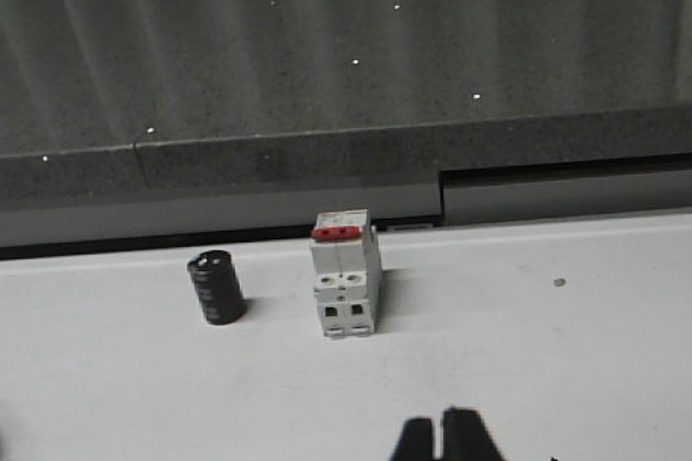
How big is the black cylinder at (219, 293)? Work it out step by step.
True span: about 5.3 cm
Edges: (205, 252), (229, 322)
Apparent span = sqrt((229 - 205)^2 + (322 - 252)^2) = 74 px
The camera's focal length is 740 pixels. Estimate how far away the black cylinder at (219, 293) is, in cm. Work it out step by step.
Depth = focal length * true span / apparent span = 740 * 5.3 / 74 = 53.0 cm
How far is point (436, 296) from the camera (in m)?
0.537
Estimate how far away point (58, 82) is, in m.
0.698
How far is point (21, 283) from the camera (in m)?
0.608
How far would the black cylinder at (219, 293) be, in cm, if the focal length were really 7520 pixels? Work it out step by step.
Depth = focal length * true span / apparent span = 7520 * 5.3 / 74 = 538.6 cm
